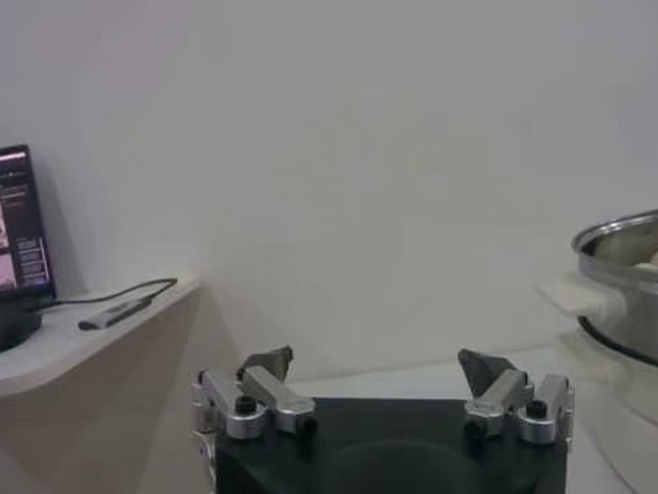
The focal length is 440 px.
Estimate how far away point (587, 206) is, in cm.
64.9
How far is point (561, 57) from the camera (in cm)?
61.9
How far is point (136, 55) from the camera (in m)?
0.671
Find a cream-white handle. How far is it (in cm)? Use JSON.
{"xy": [582, 298], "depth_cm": 36.3}
